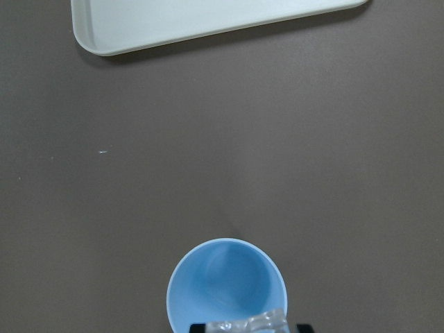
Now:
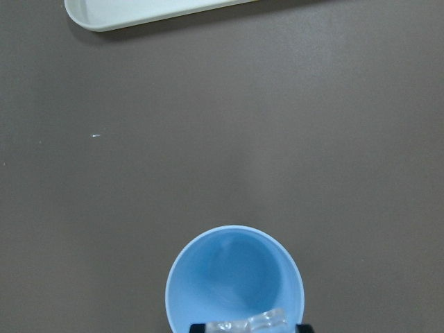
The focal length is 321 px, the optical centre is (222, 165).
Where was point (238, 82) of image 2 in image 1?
[233, 102]
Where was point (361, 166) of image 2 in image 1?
[345, 180]
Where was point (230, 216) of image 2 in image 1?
[226, 225]
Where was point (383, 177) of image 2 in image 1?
[365, 190]
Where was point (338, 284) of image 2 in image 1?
[323, 288]
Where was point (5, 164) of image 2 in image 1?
[20, 178]
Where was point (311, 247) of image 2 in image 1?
[300, 254]
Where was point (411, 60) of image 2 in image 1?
[391, 81]
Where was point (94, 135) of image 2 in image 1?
[101, 151]
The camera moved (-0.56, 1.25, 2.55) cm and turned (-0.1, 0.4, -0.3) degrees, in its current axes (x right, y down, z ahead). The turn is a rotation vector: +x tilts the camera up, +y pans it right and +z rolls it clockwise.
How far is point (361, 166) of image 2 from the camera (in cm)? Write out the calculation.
In image 1: (345, 180)
Lens distortion: small
Without the rotation = (345, 180) rotated by (0.1, -0.4, 0.3) degrees = (342, 180)
Disparity in x = 342 - 361 = -19 px
Pixels from centre = 342 - 222 = 120 px
Depth = (focal length · move right - pixels from centre · move ahead) / disparity = (321 · (-0.56) - 120 · 2.55) / (-19) = (-179.76 - 306) / (-19) = -485.76 / (-19) = 25.6 cm
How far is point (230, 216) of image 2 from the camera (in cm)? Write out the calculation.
In image 1: (226, 225)
Lens distortion: small
Without the rotation = (226, 225) rotated by (0.1, -0.4, 0.3) degrees = (223, 224)
Disparity in y = 224 - 216 = 8 px, too small to triangulate
Estimated depth ≈ 26.4 cm
